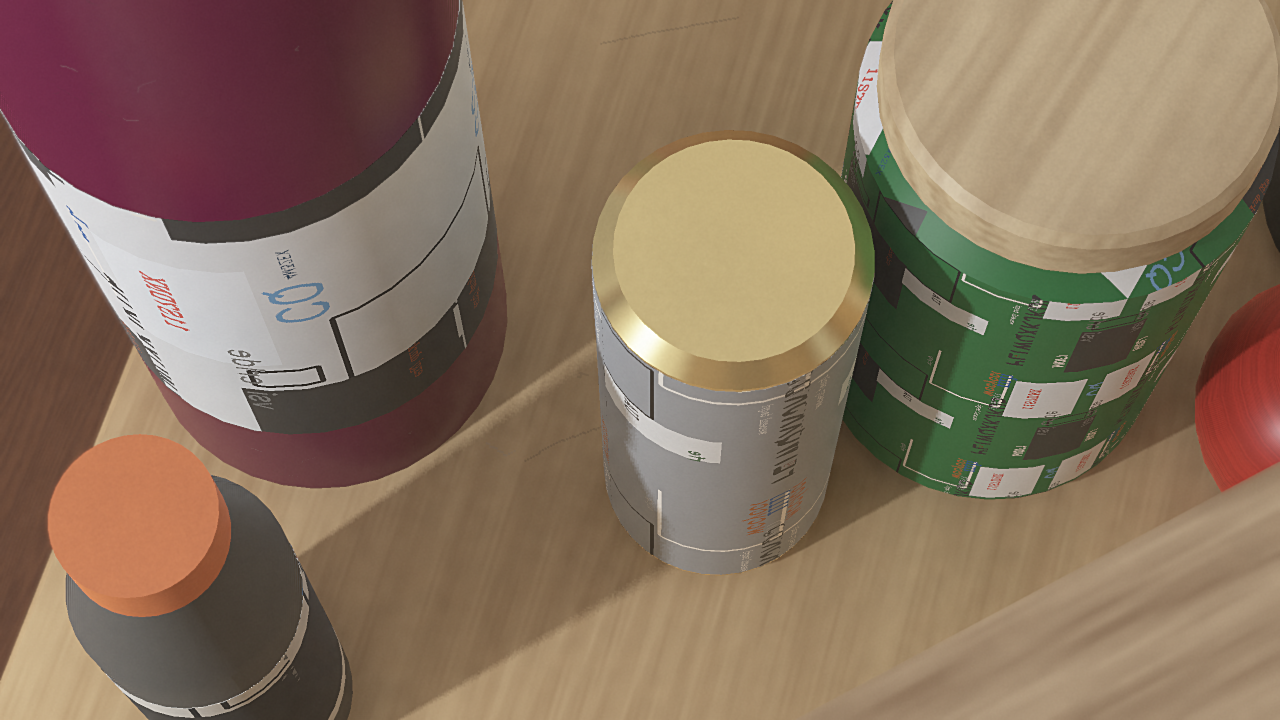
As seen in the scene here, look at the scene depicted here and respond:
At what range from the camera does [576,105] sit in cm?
59.8

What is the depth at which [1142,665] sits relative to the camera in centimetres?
21.4

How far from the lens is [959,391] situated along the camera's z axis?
494 mm

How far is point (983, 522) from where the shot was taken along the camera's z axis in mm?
558

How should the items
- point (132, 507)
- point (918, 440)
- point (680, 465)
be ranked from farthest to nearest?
point (918, 440)
point (680, 465)
point (132, 507)

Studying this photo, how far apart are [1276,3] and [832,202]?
0.22 metres

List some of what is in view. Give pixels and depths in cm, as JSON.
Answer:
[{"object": "jar", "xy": [1045, 221], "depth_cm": 42.4}, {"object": "bottle", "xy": [191, 590], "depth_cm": 41.7}]

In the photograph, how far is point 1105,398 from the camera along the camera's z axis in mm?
498

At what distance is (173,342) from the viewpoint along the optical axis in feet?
1.59

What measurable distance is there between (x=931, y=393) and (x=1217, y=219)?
8.9cm

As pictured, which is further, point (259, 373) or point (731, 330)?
point (259, 373)

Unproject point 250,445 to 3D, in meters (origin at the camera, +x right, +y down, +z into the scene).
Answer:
(-0.089, 0.020, 0.538)

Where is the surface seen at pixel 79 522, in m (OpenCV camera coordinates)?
(-0.098, 0.028, 0.413)

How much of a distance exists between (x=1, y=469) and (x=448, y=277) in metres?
0.92

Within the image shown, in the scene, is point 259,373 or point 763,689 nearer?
point 259,373

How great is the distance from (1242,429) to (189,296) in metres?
0.23

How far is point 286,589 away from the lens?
45.1 cm

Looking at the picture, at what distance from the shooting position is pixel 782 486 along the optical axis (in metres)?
0.50
